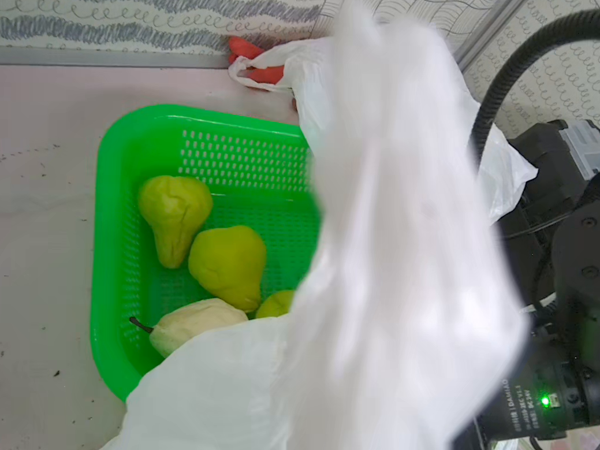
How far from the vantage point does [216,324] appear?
1.176 feet

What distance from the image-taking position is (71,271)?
409 mm

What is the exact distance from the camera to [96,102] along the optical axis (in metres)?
0.496

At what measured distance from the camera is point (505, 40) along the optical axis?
0.752 m

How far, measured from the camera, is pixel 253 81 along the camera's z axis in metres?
0.579

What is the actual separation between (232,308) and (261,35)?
396mm

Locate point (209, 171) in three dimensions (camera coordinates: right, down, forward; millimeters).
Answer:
(-94, -54, 461)

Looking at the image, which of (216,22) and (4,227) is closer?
(4,227)

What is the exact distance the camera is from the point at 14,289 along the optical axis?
15.29 inches

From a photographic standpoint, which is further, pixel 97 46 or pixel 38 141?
pixel 97 46

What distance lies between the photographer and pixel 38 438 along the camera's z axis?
0.346 m

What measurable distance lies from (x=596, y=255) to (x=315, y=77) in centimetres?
37.5

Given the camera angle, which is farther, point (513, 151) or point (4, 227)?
point (513, 151)

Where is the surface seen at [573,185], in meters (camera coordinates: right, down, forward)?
(0.384, -0.054, 0.491)

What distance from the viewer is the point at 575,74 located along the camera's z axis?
643 mm

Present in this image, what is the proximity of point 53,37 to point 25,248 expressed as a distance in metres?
0.242

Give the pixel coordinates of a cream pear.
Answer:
[192,324]

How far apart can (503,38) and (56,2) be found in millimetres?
731
